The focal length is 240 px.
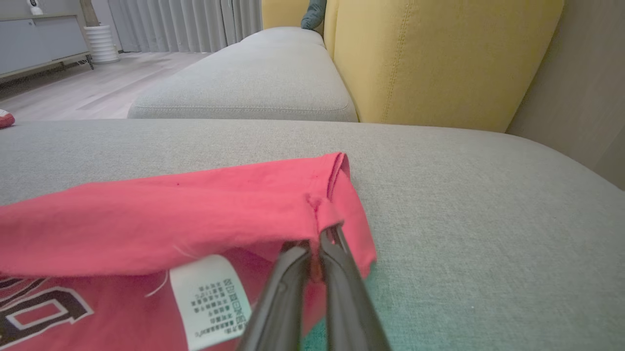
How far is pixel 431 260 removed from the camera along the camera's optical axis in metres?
0.17

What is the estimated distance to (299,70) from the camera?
2.376 ft

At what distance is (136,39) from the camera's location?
3.18m

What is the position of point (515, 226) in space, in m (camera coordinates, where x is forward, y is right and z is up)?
(0.195, 0.169, -0.026)

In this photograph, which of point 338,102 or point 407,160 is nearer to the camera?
point 407,160

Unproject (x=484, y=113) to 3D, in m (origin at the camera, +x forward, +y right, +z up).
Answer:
(0.487, 0.354, 0.168)

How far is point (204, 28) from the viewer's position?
3.15 m

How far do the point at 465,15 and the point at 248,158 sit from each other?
1.424 feet

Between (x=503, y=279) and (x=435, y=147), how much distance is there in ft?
0.64

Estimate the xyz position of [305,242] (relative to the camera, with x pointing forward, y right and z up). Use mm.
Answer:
(84, -2, -17)

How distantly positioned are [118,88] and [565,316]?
8.281 feet

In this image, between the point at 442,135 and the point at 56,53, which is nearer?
the point at 442,135

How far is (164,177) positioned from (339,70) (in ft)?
3.18

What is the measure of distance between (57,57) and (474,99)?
3.19 meters

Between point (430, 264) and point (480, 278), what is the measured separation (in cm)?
3.3

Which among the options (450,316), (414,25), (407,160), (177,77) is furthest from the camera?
(177,77)

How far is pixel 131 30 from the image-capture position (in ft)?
10.24

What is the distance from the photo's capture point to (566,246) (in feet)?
0.59

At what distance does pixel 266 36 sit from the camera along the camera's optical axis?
157.5 cm

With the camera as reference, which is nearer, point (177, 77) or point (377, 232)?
point (377, 232)

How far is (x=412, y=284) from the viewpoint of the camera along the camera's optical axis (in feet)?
0.49

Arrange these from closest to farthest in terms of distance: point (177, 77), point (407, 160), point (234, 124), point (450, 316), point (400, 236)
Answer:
point (450, 316), point (400, 236), point (407, 160), point (234, 124), point (177, 77)

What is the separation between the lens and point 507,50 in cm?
41.3
